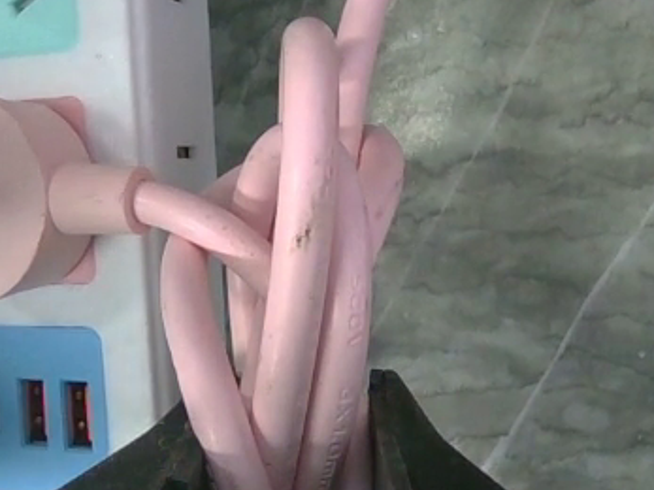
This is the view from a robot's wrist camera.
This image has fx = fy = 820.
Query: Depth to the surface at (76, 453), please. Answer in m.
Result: 0.15 metres
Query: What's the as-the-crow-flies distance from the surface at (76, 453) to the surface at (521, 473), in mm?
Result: 101 millimetres
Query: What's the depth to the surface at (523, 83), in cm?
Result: 18 centimetres
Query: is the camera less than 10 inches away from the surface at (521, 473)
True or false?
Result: true
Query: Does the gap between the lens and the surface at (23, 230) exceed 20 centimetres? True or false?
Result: false
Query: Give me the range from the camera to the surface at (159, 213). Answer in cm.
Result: 12 centimetres
